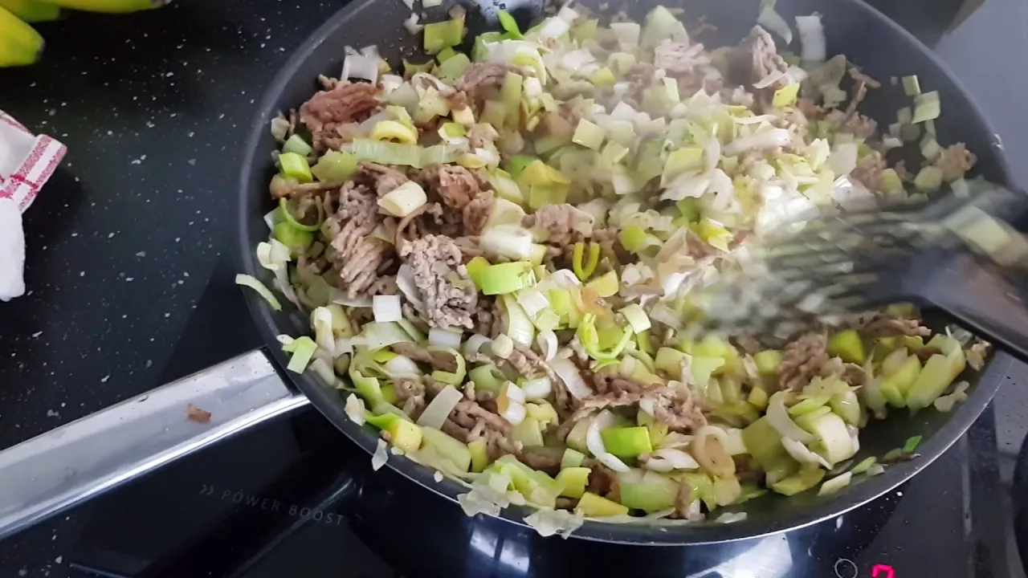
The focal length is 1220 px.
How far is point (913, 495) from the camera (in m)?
0.45
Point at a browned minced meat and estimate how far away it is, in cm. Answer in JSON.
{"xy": [356, 242], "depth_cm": 45.0}
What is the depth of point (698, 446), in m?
0.42
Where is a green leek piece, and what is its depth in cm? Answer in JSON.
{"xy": [648, 493], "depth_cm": 41.1}
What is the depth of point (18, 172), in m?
0.49
